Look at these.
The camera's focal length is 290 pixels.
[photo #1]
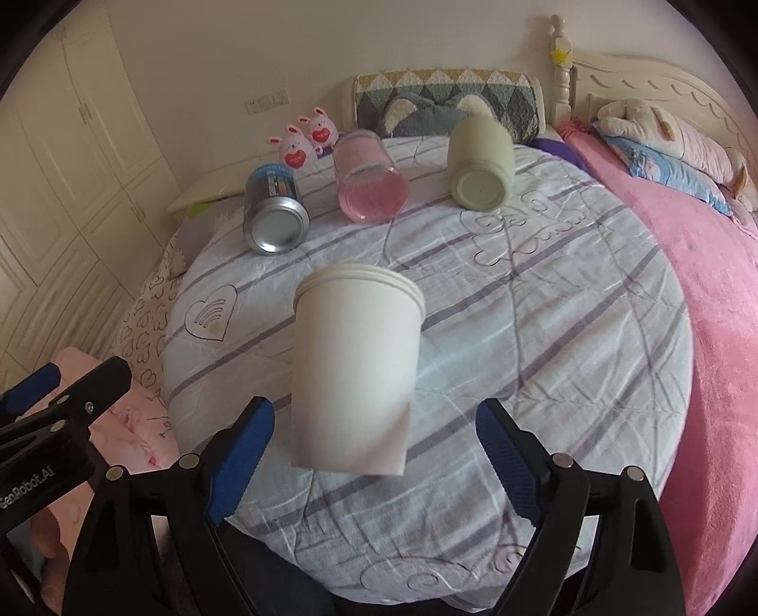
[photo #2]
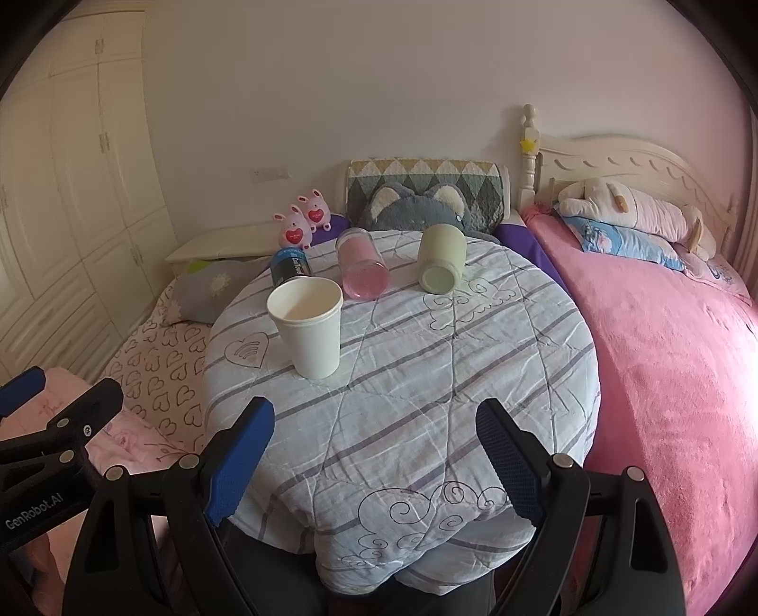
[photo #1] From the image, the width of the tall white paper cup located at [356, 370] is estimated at 62 millimeters.
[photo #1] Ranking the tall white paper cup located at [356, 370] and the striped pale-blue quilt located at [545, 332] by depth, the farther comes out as the striped pale-blue quilt.
